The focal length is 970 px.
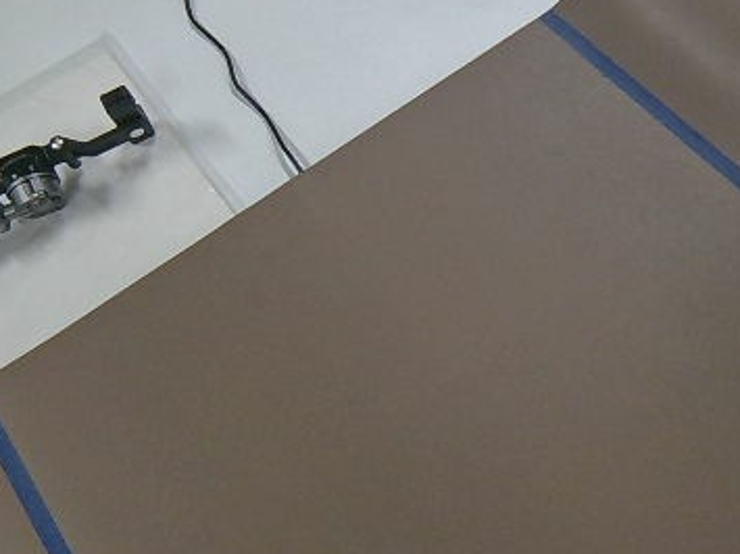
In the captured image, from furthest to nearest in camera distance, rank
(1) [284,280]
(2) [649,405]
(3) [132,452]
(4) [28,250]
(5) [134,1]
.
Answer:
(5) [134,1] > (4) [28,250] > (1) [284,280] > (3) [132,452] > (2) [649,405]

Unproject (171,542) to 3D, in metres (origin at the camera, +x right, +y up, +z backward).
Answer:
(-0.098, -0.132, -0.481)

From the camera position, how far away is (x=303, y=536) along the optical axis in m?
0.469

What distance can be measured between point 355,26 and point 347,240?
0.289 m

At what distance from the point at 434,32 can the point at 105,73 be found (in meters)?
0.263

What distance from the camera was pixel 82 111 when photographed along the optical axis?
784 mm

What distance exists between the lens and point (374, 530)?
1.522 ft

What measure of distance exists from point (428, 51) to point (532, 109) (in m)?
0.200

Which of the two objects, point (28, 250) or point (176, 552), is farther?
point (28, 250)

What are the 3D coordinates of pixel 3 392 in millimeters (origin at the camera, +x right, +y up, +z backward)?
(-199, -64, -543)

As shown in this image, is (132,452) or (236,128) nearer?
(132,452)

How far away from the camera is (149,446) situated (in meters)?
0.510

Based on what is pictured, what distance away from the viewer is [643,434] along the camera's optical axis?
462 mm

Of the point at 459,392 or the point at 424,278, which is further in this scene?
the point at 424,278

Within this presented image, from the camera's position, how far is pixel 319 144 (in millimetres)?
728

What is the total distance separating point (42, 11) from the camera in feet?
2.782

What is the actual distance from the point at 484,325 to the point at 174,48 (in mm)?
418

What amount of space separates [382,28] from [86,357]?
1.215ft

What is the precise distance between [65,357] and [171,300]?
0.213ft

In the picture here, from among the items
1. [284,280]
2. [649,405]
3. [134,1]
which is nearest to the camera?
[649,405]

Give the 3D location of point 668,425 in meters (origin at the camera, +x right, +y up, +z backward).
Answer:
(0.146, -0.073, -0.462)

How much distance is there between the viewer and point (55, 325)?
68.6cm

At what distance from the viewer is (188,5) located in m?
0.824
